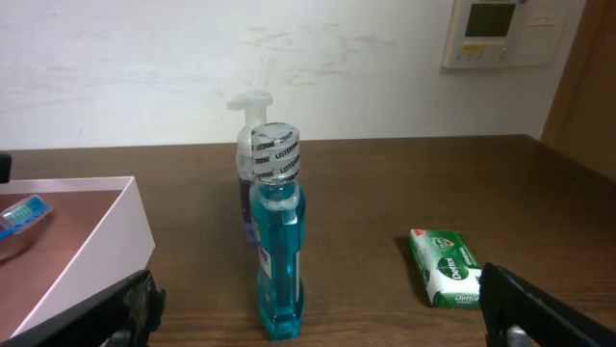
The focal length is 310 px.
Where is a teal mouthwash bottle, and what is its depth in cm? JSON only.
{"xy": [276, 192], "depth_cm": 20.4}
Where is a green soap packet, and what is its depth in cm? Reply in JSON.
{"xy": [449, 269], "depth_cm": 28.9}
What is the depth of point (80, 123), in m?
0.58
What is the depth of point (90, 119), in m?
0.58
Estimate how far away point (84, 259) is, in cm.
22.6
